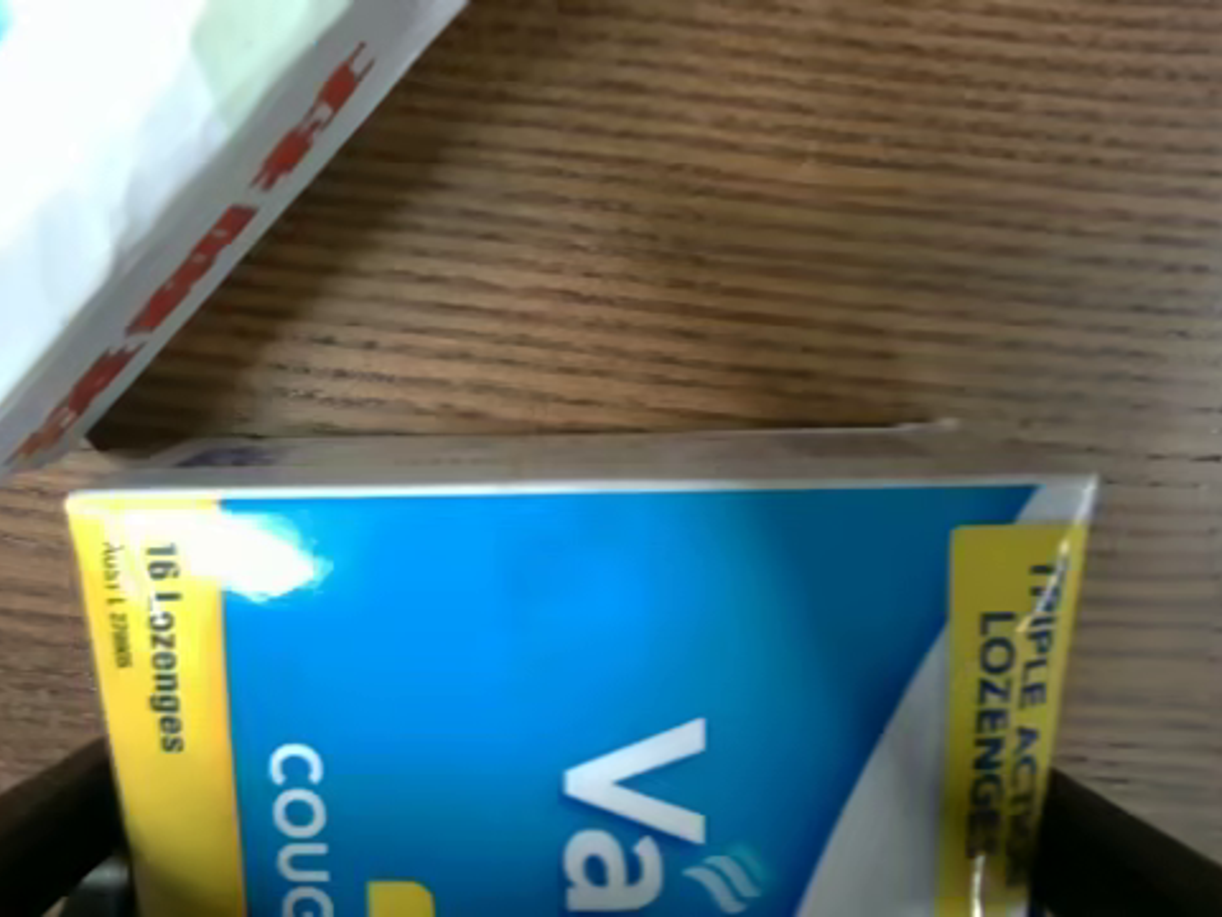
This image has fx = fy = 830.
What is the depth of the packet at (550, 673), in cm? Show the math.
Real span ≈ 7.5 cm
Endpoints: (101, 676), (1063, 671)
Span in the image = sqrt((1063 - 101)^2 + (676 - 671)^2) = 962 px
Distance from the camera = focal length * real span / span in the image = 830 * 7.5 / 962 = 6.5 cm
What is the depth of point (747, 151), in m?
0.083
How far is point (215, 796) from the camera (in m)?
0.066
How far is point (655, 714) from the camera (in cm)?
6.4
